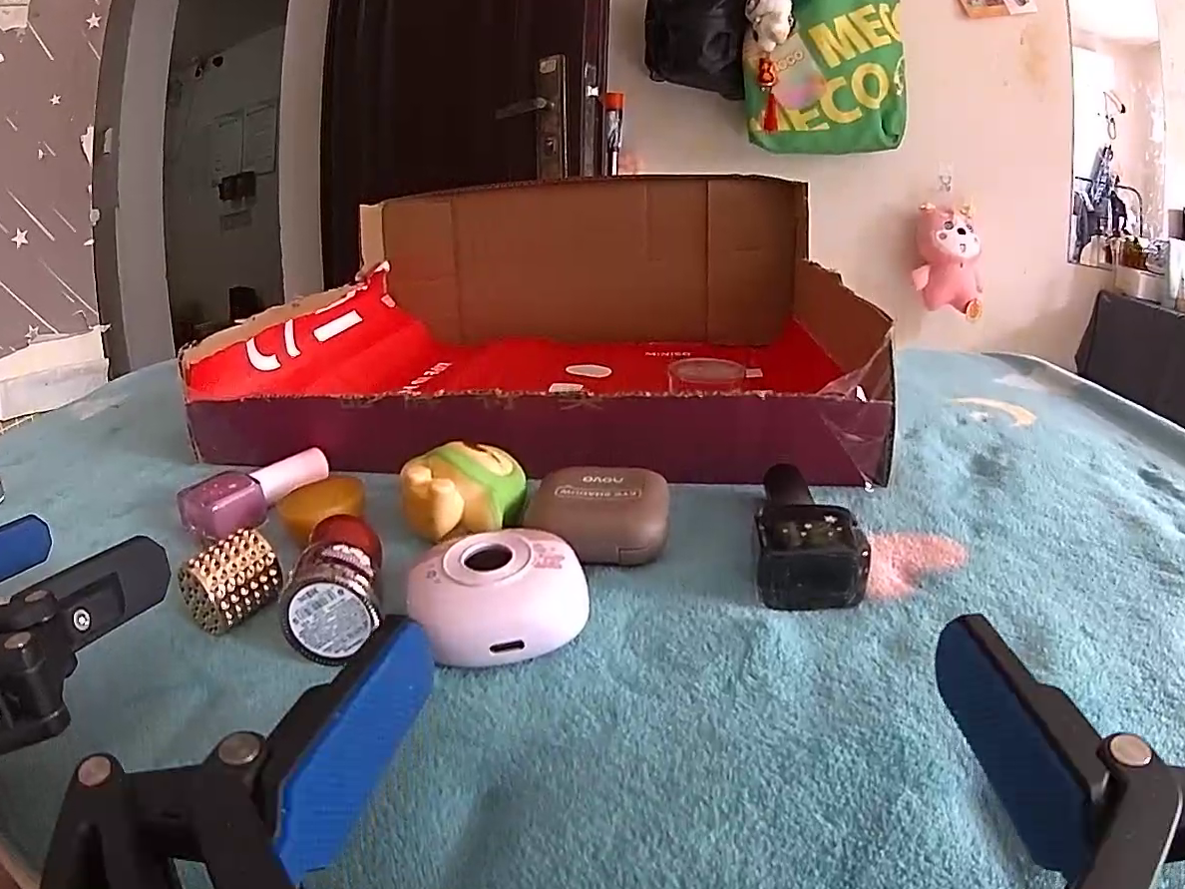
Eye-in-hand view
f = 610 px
Prompt: the brown case at (610, 515), width
(A) 0.100 metres (B) 0.047 metres (C) 0.211 metres
Response: (B)

Prompt: What distance separates the shallow cardboard box from the camera?
(A) 0.468 metres (B) 0.328 metres
Response: (A)

Prompt: what is distance of the green-yellow toy to the camera
(A) 0.372 metres (B) 0.194 metres
Response: (B)

